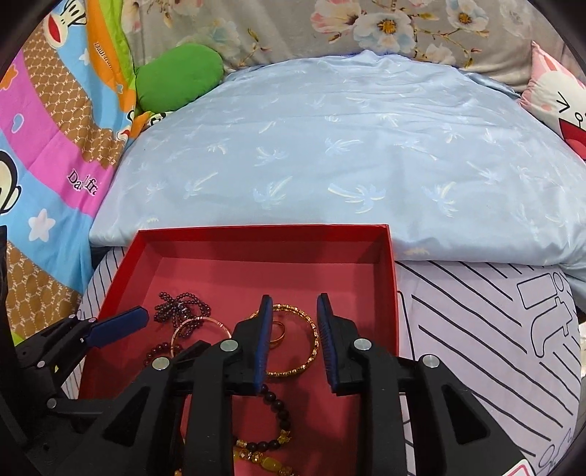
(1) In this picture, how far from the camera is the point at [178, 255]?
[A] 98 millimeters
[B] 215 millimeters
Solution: [B] 215 millimeters
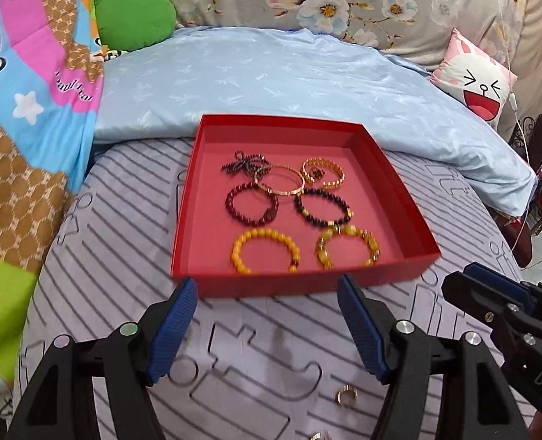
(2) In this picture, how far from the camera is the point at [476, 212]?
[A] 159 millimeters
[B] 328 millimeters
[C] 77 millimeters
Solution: [B] 328 millimeters
